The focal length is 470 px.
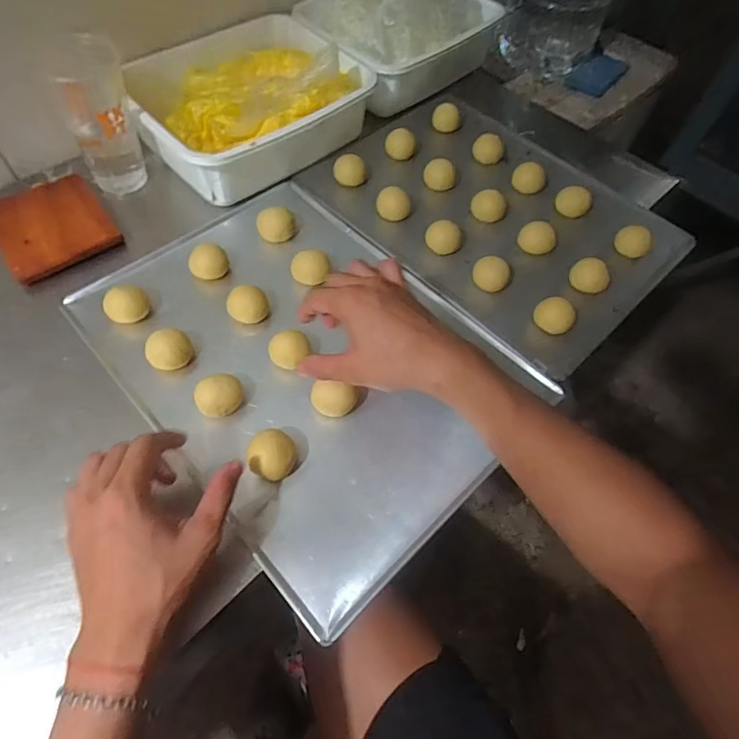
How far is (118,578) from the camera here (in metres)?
0.306

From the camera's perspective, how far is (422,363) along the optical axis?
364mm

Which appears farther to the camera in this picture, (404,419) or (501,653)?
(501,653)

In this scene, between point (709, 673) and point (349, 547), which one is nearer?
point (709, 673)

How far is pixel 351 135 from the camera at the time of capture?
69.8 centimetres

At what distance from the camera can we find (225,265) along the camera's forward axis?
54.8 centimetres

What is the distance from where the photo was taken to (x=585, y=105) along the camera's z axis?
36.05 inches

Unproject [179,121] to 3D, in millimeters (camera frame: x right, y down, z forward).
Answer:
(-246, -320, 608)

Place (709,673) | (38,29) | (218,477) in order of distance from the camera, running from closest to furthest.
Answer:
(709,673) < (218,477) < (38,29)

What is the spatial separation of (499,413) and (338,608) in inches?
7.87

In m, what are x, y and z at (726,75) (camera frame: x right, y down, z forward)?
(0.687, -0.566, 0.906)

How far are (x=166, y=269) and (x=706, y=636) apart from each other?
0.596 metres

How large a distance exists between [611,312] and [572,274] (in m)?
0.063

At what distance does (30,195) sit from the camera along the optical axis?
0.583 m

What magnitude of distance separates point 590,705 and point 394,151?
1176 millimetres

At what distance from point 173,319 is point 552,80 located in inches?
36.39

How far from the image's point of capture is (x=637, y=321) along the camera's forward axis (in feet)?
4.366

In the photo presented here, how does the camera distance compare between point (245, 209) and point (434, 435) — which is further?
point (245, 209)

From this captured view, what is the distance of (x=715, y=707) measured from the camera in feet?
0.917

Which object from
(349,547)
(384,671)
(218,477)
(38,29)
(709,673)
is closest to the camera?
(709,673)

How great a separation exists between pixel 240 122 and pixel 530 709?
127.4cm

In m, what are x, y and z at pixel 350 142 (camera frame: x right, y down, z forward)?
(-0.029, -0.340, 0.704)

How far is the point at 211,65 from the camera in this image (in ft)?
2.197
